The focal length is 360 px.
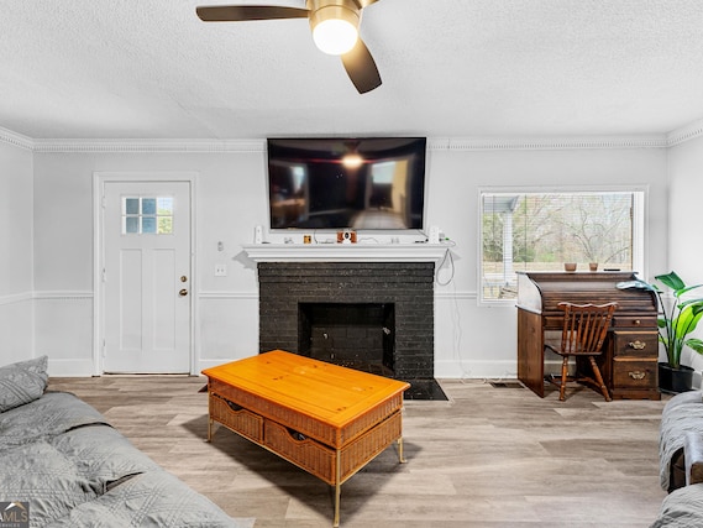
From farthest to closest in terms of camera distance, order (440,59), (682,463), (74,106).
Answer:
(74,106) → (440,59) → (682,463)

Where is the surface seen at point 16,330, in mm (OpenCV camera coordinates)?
(-3272, 651, 3482)

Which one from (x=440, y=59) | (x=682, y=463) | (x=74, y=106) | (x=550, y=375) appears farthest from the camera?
(x=550, y=375)

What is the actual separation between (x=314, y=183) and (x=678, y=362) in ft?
12.3

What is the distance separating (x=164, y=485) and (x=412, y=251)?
2703mm

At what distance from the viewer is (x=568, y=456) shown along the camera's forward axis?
229 centimetres

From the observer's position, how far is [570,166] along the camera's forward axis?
12.0ft

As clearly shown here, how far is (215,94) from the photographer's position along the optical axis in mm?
2619

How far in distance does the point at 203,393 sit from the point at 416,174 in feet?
9.37

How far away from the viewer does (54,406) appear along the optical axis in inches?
69.5

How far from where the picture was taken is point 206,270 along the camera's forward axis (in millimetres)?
3717

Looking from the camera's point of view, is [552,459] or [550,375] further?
[550,375]

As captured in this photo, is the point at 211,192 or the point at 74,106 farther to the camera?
the point at 211,192

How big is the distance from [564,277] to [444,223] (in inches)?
47.0

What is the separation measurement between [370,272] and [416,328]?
2.36 ft

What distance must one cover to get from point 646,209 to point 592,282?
1.08m

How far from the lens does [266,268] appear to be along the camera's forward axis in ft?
11.8

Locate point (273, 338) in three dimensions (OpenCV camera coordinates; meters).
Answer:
(-0.79, 0.75, 3.63)

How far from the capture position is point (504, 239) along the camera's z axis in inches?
149

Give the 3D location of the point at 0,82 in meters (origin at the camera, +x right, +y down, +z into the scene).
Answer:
(-2.37, -1.23, 2.40)

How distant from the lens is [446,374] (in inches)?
145

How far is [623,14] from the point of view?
5.75 feet

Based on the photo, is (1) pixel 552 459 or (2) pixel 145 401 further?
(2) pixel 145 401
